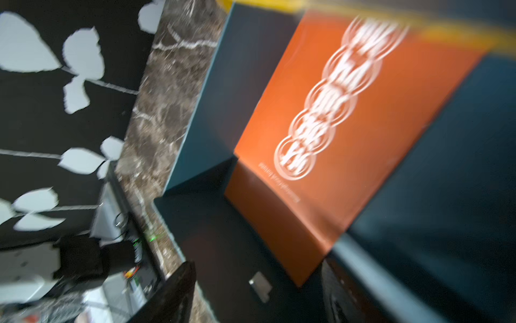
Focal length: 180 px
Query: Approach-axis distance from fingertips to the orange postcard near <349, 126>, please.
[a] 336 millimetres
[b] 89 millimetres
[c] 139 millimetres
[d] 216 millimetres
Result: b
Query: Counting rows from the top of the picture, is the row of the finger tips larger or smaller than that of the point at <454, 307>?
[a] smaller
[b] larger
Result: a
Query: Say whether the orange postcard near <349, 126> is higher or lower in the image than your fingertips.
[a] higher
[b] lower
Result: a
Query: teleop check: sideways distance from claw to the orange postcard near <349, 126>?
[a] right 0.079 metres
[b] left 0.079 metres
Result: a
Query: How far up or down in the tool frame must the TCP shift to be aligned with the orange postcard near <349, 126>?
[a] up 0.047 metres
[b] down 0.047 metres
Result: a
